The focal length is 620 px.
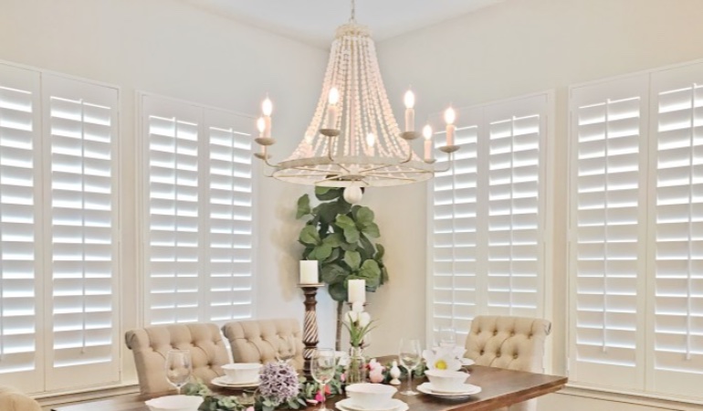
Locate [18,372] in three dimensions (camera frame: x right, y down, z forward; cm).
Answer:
(-163, 82, 305)

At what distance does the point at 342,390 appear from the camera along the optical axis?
96.1 inches

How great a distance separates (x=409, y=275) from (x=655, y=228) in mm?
1698

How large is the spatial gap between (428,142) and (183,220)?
68.2 inches

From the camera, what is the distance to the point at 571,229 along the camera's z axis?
3.56 meters

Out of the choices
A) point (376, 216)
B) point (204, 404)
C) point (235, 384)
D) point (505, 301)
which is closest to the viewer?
point (204, 404)

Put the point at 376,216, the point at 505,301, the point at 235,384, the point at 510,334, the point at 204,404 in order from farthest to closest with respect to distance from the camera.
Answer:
the point at 376,216 → the point at 505,301 → the point at 510,334 → the point at 235,384 → the point at 204,404

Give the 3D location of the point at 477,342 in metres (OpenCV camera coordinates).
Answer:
(0.67, 0.72, 3.30)

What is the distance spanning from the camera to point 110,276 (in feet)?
11.2

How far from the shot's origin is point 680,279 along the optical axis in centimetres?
314

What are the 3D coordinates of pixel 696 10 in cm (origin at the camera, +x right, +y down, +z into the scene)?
(177, -100, 320)

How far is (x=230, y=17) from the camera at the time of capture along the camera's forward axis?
4137mm

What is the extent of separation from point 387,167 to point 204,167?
1.68 m

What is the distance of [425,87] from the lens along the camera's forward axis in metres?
4.37

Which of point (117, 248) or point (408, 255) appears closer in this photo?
point (117, 248)

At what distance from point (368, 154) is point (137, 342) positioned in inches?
49.7

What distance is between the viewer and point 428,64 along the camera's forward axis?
436cm

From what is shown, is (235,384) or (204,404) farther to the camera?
(235,384)

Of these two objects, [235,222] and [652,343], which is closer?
[652,343]

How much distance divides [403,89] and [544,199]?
4.54ft

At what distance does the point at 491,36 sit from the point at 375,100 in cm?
162

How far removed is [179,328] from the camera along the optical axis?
112 inches

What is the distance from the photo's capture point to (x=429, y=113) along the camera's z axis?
14.2ft
